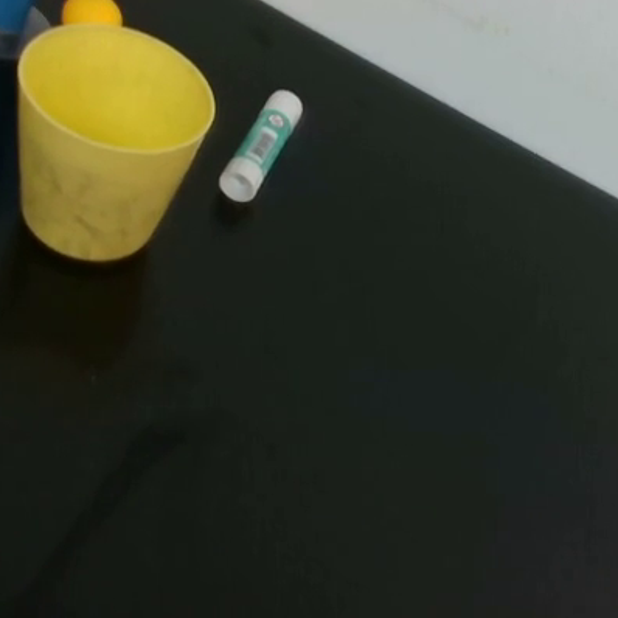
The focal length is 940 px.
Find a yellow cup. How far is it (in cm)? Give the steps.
Pixel: (117, 111)
Endpoints: (117, 27), (117, 258)
Size in the image = 258 - 27 = 231 px
True size: about 10.5 cm
Depth = focal length * true size / size in the image = 940 * 10.5 / 231 = 42.7 cm
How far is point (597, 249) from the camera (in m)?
0.625
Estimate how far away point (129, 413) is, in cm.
39.7
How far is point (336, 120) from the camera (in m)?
0.591
